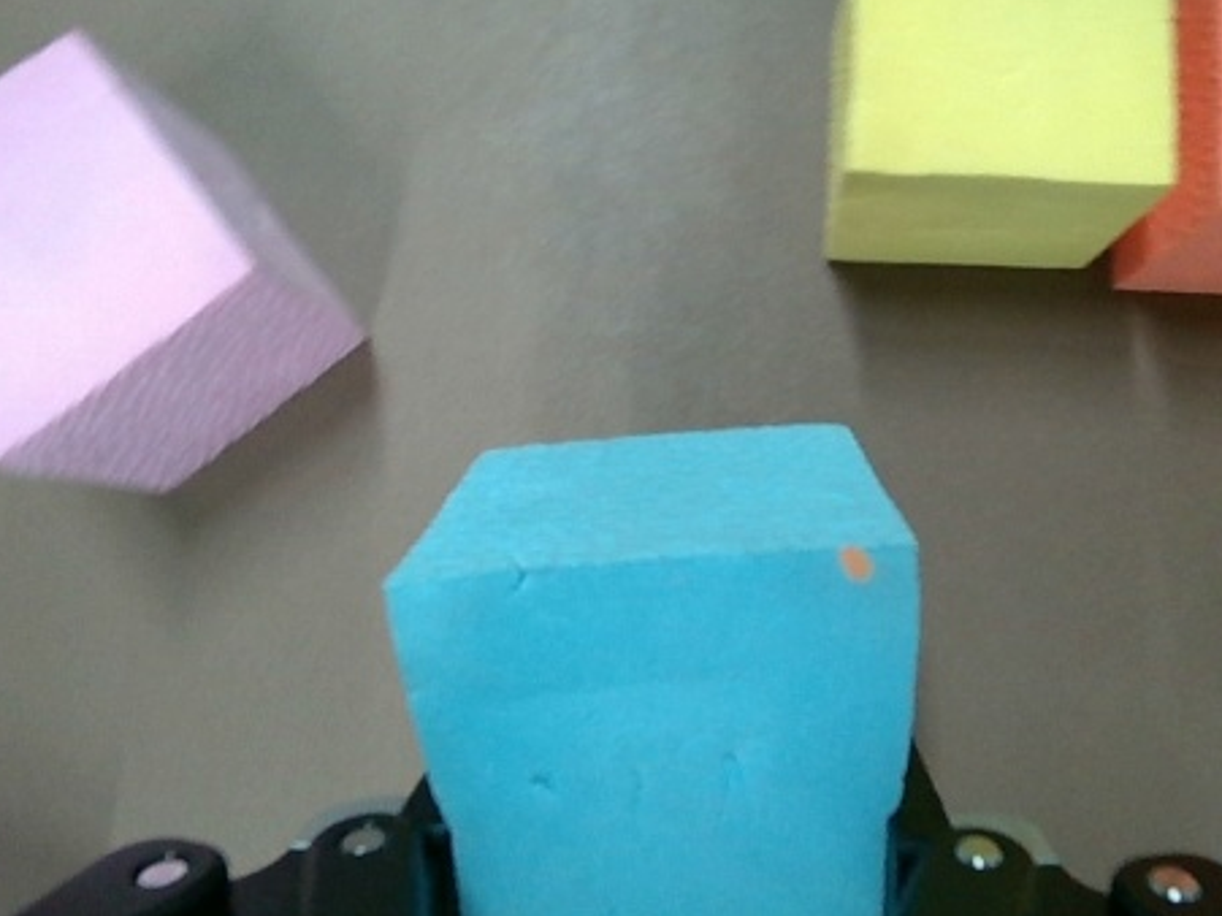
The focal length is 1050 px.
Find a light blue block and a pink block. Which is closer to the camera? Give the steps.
Light blue block: pixel (657, 635), depth: about 11.5 cm
Pink block: pixel (104, 304), depth: about 19.3 cm
Depths: 11.5 < 19.3
Closer: light blue block
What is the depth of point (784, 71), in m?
0.264
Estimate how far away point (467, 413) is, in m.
0.249
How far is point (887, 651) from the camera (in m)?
0.117
